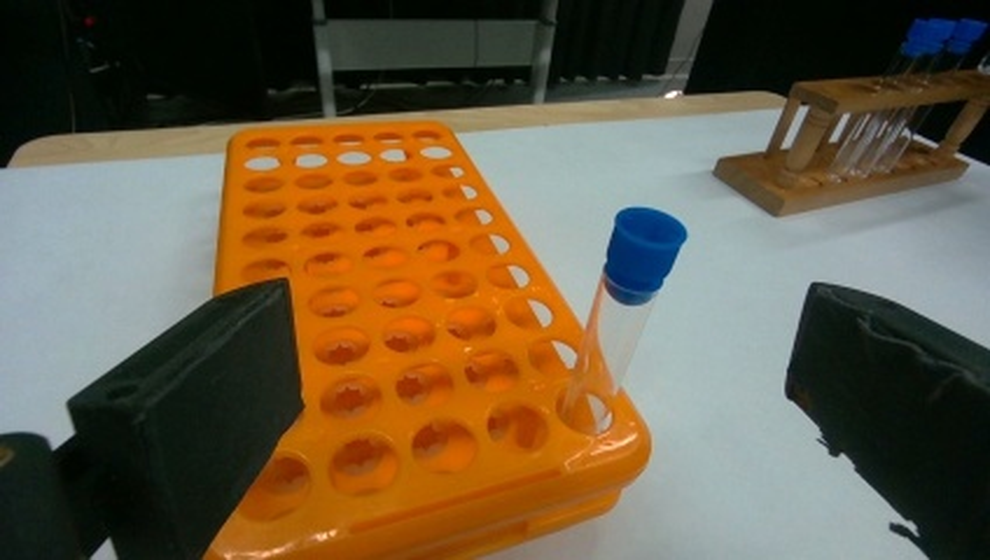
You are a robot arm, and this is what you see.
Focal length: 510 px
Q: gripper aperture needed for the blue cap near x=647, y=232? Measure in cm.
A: roughly 1.5 centimeters
